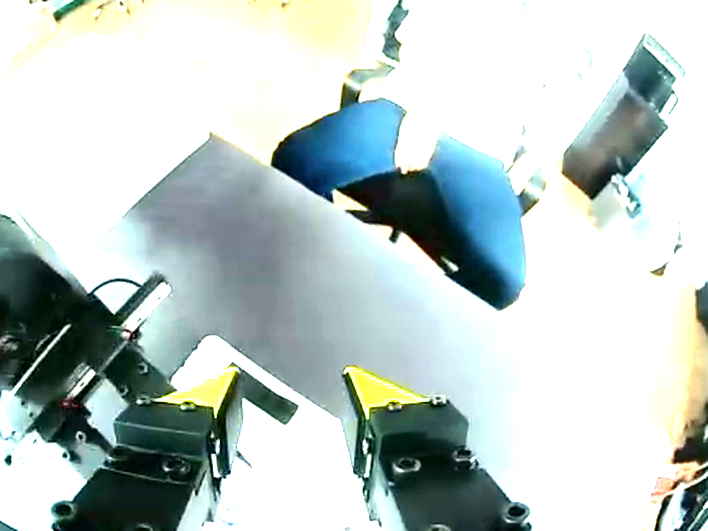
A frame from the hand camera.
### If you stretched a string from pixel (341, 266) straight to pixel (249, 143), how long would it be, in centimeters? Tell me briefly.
Looks like 123.3 centimeters.

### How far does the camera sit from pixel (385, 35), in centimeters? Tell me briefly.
Close to 159.7 centimeters.

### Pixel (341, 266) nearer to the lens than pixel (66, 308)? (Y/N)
N

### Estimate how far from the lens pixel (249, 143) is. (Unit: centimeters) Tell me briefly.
Roughly 138.2 centimeters.

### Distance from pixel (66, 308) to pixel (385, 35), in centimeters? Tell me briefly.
Somewhere around 198.4 centimeters.

